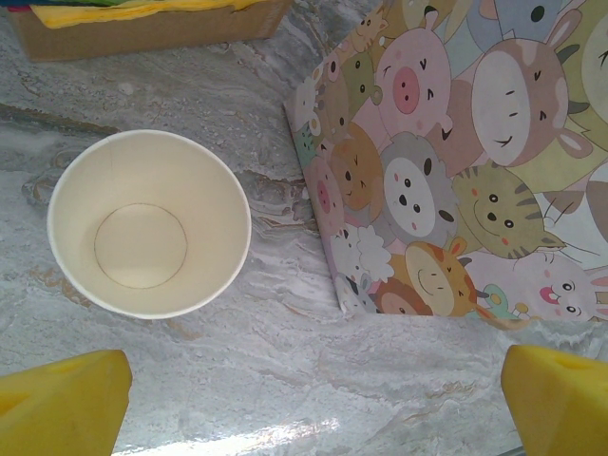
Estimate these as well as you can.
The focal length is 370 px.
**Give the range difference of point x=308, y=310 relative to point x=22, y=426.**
Just about 28.0 cm.

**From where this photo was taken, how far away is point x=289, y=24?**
Depth: 37.8 cm.

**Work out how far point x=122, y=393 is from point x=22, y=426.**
Straight line: 3.1 cm.

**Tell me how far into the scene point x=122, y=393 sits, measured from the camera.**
Somewhere near 9.1 cm.

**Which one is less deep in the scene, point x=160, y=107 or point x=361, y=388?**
Point x=160, y=107, I think.

